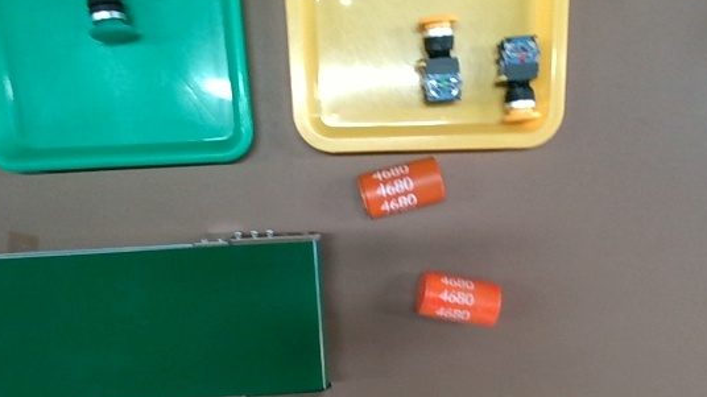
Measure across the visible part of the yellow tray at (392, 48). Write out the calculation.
Real span ≈ 26.6 cm
Endpoints: (289, 48), (566, 48)
Span in the image = 566 - 289 = 277 px
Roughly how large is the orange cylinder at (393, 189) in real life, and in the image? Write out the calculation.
Real span ≈ 8.0 cm
Endpoints: (361, 198), (441, 178)
Span in the image = √((441 - 361)² + (198 - 178)²) = 82 px
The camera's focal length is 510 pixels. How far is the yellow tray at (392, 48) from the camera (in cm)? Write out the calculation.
Distance = focal length · real span / span in the image = 510 · 26.6 / 277 = 49.0 cm
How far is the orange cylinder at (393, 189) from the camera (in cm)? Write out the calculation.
Distance = focal length · real span / span in the image = 510 · 8.0 / 82 = 49.8 cm
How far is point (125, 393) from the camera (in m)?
0.484
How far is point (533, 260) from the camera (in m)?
0.564
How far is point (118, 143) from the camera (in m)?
0.502
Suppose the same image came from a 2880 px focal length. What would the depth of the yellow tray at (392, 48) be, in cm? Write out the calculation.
Distance = focal length · real span / span in the image = 2880 · 26.6 / 277 = 276.6 cm
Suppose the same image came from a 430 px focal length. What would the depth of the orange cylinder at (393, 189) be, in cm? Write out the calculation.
Distance = focal length · real span / span in the image = 430 · 8.0 / 82 = 42.0 cm
